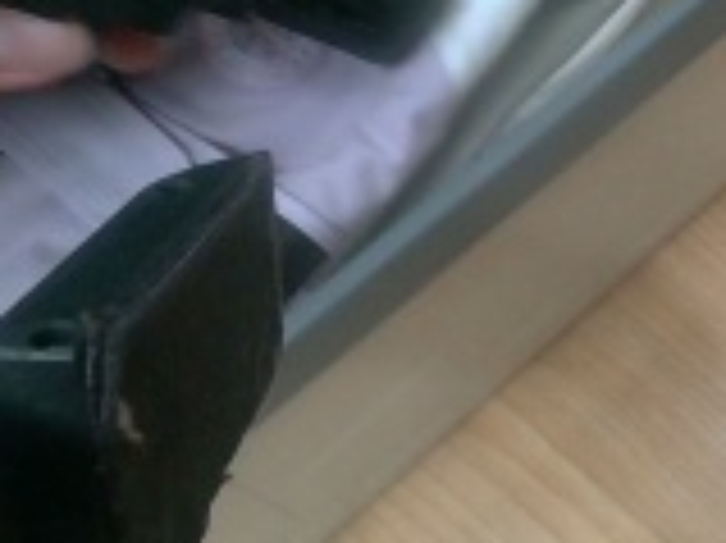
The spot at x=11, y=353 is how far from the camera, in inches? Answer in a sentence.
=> The distance from the camera to the spot at x=11, y=353 is 2.8 inches.
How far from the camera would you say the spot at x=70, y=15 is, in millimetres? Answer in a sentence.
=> The distance between the lens and the spot at x=70, y=15 is 165 millimetres.
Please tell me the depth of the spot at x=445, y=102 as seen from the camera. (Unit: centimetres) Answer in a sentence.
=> From where the picture was taken, the spot at x=445, y=102 is about 21.3 centimetres away.
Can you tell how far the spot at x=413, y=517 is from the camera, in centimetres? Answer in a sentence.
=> The spot at x=413, y=517 appears at a camera distance of 23.9 centimetres.
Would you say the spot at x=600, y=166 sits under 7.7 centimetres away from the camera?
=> No
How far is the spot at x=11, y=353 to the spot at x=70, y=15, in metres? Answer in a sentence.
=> As the crow flies, the spot at x=11, y=353 to the spot at x=70, y=15 is 0.107 metres.
